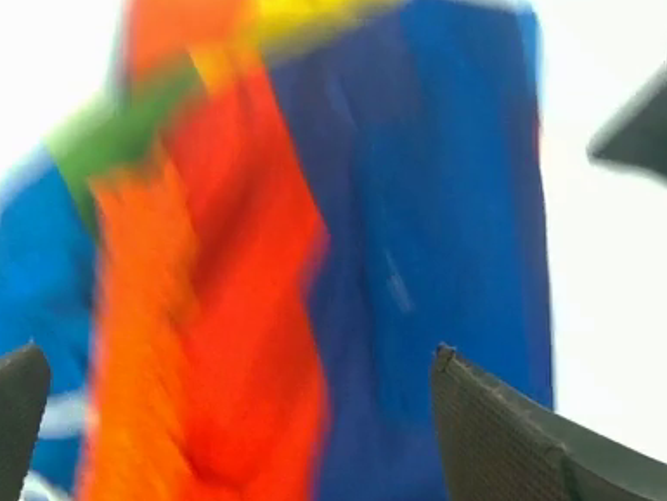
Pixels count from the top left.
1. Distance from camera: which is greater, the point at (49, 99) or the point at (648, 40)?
The point at (648, 40) sits farther back.
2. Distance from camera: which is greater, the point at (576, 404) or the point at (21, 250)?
The point at (576, 404) sits farther back.
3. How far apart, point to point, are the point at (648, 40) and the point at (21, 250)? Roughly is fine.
Best guess: 35cm.
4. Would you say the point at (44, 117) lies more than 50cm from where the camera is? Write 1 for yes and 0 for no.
0
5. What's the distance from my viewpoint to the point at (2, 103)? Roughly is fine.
Maybe 28cm.
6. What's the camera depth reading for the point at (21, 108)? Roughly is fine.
28cm.
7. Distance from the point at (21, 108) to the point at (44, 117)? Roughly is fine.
Straight line: 1cm.
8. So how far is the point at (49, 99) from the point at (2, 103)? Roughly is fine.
Somewhere around 2cm.
